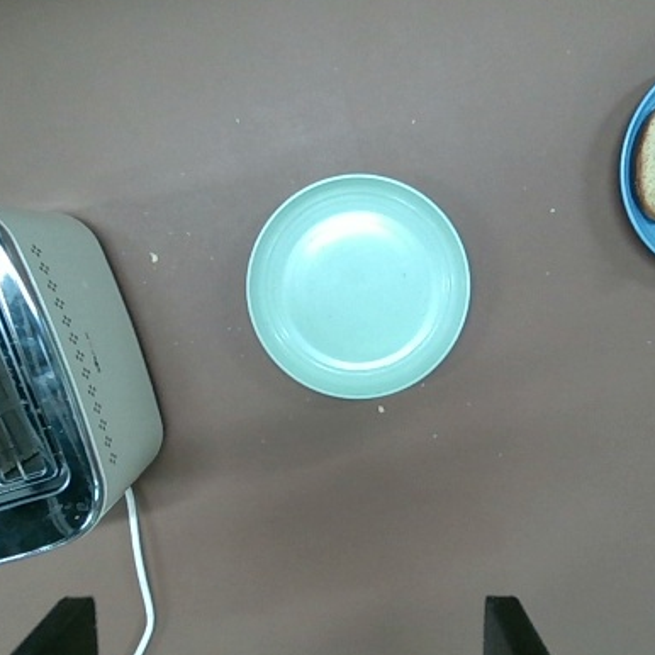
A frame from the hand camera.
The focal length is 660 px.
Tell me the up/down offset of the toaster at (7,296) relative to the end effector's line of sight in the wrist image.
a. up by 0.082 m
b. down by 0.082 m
a
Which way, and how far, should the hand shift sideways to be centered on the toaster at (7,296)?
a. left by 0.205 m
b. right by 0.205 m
a
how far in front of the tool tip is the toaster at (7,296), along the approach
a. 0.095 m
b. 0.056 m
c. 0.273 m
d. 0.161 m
c
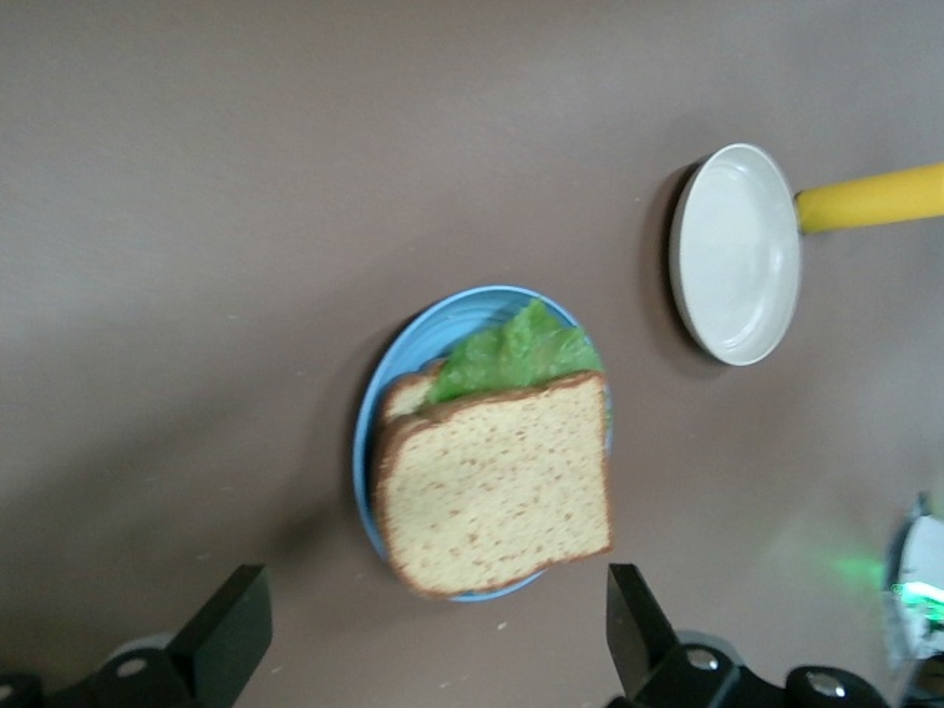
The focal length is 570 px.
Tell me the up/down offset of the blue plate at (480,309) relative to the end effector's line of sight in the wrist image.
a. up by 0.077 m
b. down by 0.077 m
a
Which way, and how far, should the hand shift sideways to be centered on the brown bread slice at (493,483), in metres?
right by 0.019 m
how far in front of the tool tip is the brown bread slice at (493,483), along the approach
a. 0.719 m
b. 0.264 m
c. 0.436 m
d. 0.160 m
d
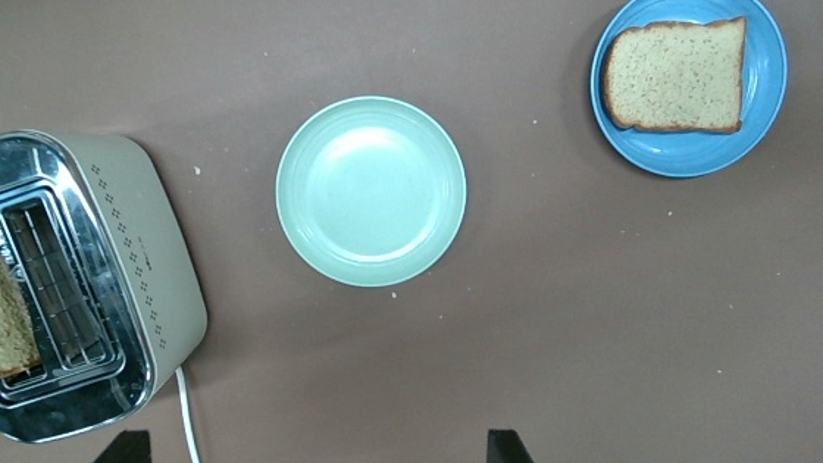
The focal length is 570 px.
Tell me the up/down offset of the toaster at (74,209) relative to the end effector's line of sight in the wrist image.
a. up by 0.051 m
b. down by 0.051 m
a
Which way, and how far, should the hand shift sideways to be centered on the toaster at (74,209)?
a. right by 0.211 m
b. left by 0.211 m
b
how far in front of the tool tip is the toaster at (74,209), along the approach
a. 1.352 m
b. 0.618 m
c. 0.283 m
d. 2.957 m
c
